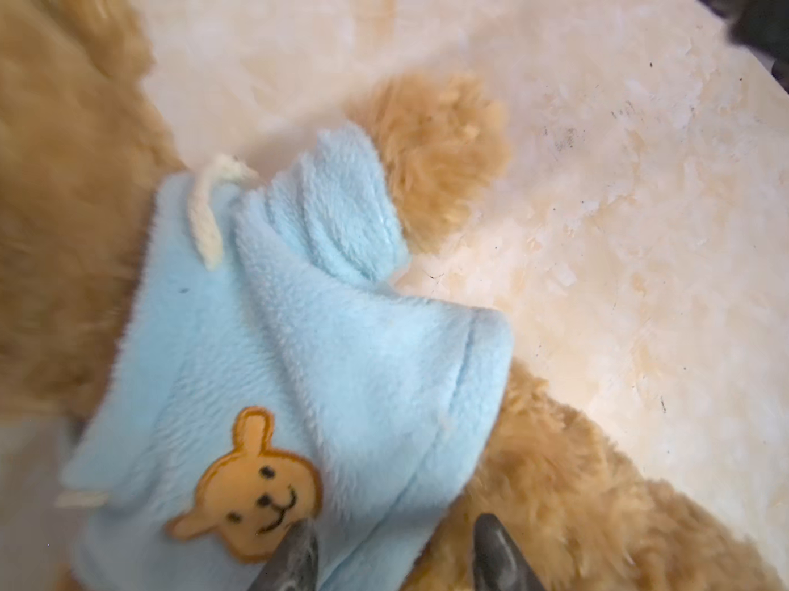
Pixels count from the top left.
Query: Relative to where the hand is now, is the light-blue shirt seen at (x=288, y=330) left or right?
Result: left
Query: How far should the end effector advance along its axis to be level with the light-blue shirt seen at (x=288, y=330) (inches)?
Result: 0.8 inches
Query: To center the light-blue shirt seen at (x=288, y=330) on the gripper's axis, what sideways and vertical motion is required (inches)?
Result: 0.9 inches to the left and 1.8 inches up
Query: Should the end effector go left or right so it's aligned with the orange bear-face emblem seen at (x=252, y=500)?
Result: left
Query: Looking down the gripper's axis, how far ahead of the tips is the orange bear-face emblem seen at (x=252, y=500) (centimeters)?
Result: 0.5 centimeters
